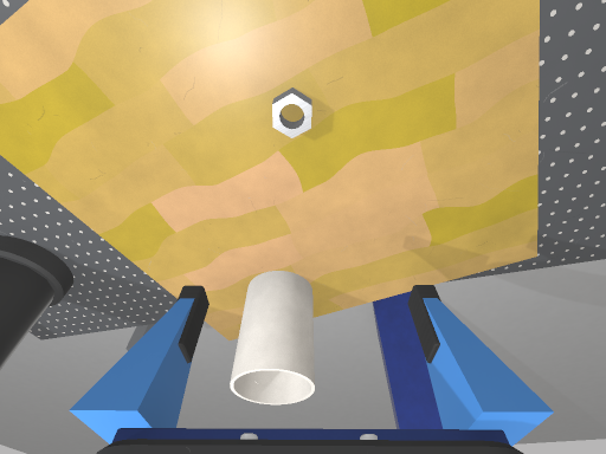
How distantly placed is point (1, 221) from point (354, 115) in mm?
326

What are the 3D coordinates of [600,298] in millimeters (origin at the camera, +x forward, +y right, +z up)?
(1701, 1694, -407)

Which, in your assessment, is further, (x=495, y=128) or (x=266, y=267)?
(x=266, y=267)

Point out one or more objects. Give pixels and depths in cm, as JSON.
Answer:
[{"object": "mug", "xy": [276, 341], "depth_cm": 25.1}, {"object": "nut", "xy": [288, 124], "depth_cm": 20.6}]

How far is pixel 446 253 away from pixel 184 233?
0.834ft

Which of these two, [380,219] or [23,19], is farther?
[380,219]

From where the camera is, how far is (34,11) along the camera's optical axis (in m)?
0.17

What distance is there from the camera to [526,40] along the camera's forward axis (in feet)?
0.59

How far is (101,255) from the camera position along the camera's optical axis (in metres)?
0.30

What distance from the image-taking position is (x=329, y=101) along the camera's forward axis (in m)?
0.20

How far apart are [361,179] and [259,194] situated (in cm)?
8.5

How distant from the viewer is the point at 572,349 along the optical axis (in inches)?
81.21

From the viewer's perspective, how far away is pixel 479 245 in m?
0.29

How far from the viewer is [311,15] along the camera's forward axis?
0.566 feet

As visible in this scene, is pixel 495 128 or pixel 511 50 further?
pixel 495 128

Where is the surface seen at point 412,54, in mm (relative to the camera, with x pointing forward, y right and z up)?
(185, 68, 107)

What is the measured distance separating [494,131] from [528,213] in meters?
0.10

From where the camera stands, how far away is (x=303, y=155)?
0.23 metres
